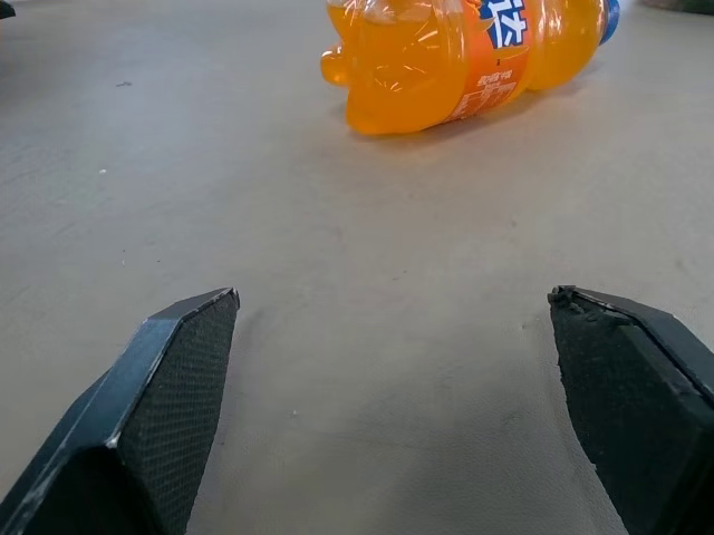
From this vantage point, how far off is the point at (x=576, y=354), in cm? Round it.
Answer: 9 cm.
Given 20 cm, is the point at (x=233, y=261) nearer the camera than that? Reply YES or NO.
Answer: YES.
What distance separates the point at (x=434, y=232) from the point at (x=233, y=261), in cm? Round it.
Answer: 6 cm.
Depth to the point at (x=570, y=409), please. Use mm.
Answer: 84 mm.
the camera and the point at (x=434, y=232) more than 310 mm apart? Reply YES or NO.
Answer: NO.
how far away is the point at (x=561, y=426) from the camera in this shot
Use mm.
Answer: 94 mm.
